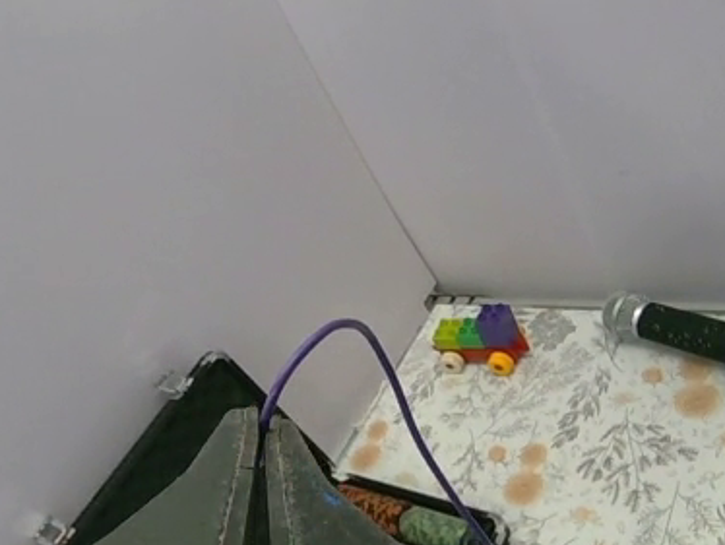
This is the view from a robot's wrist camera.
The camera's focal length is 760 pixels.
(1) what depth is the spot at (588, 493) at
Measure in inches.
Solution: About 28.7 inches.
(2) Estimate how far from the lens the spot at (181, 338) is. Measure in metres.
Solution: About 0.771 metres.
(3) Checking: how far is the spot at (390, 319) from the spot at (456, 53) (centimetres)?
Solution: About 35.5 centimetres.
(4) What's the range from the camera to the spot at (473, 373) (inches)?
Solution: About 36.2 inches.
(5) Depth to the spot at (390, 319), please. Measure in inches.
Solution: About 40.0 inches.
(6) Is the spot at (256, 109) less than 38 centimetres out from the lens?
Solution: No.
